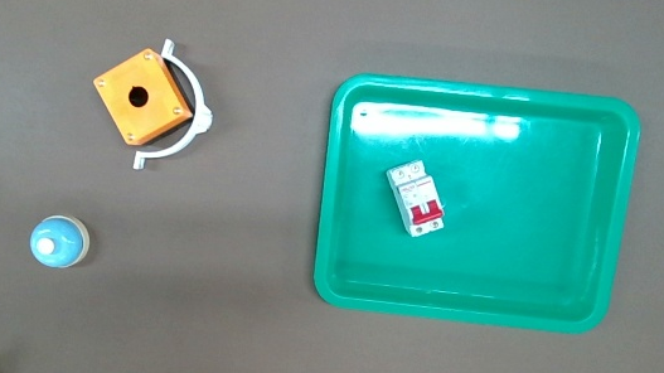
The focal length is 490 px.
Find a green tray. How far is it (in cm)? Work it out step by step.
Pixel: (531, 168)
Edge pixels: (324, 186), (623, 218)
Size in the image = sqrt((623 - 324)^2 + (218 - 186)^2) = 301 px
Actual size: about 32.6 cm
Distance = focal length * actual size / size in the image = 490 * 32.6 / 301 = 53.1 cm
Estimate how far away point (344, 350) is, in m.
0.59
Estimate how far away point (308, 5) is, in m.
0.55
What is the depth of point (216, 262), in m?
0.59
